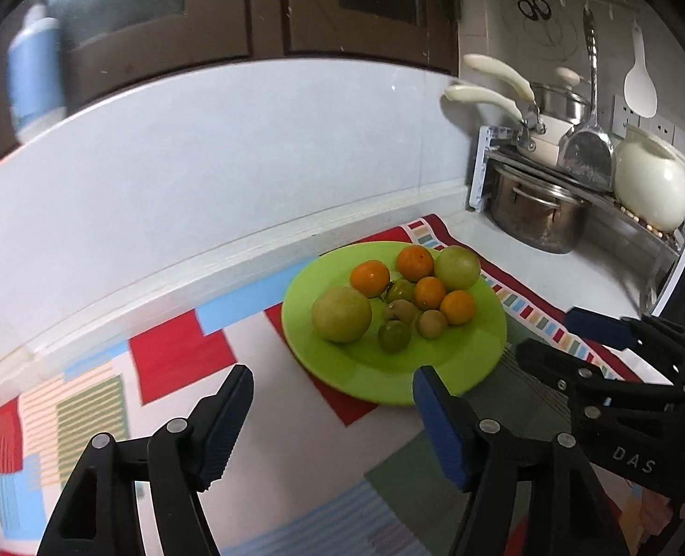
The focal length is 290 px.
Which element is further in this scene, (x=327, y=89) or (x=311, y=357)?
(x=327, y=89)

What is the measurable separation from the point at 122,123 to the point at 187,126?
0.205ft

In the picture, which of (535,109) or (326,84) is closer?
(326,84)

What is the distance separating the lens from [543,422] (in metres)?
0.17

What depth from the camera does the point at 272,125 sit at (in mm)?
253

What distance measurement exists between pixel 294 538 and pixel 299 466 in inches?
2.16

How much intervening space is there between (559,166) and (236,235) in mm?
464

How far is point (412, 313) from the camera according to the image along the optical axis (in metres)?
0.26

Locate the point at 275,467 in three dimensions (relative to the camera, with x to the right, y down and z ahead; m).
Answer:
(-0.046, 0.132, 0.164)

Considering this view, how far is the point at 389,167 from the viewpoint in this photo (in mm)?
369

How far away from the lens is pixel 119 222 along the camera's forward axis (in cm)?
20.5

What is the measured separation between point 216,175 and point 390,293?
0.678ft

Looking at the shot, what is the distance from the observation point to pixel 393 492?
0.15 metres

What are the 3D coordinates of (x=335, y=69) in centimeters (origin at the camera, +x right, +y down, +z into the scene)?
(-0.6, -22.9, 25.2)

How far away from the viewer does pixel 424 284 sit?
0.27 metres

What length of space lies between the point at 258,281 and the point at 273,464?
0.648 ft

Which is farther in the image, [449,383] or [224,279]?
[224,279]

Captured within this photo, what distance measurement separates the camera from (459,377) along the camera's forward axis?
0.20m

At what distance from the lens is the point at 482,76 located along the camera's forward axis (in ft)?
1.29

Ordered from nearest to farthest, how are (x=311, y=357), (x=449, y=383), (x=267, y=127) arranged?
(x=449, y=383) → (x=311, y=357) → (x=267, y=127)

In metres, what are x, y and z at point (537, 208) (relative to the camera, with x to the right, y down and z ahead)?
(0.302, -0.112, 0.359)

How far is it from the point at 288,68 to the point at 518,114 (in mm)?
342

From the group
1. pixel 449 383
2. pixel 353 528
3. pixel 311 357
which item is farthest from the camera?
pixel 311 357
